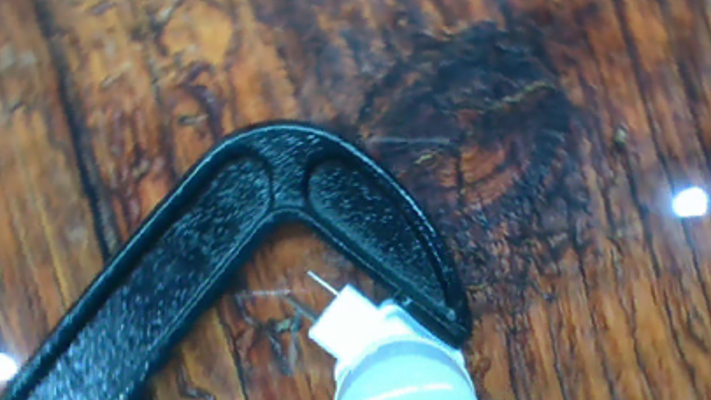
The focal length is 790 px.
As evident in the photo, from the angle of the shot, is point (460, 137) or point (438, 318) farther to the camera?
point (460, 137)

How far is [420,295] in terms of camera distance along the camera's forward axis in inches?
13.53

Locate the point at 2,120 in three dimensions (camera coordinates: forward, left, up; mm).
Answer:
(362, 153, 35)

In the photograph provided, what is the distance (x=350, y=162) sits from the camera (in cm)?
34.6

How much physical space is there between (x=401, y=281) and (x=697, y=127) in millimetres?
153

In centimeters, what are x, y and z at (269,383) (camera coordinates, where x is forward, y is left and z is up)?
(36.3, 3.8, -8.3)

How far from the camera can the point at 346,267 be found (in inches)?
14.13

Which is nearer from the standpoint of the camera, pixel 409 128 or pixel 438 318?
pixel 438 318

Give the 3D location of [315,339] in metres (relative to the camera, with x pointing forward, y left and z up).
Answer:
(0.348, 0.017, -0.061)

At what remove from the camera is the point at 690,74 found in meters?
0.351

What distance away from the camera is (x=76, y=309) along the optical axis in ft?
1.157

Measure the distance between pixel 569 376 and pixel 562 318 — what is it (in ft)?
0.089

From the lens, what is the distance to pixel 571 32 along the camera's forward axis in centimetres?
35.2

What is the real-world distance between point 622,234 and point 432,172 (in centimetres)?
9.2

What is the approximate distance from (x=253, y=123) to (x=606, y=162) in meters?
0.161

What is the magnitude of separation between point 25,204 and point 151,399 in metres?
0.102

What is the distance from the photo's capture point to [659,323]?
0.357 metres

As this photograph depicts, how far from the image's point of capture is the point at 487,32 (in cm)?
35.3

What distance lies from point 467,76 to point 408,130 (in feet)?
0.120

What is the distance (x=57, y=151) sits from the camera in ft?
1.188
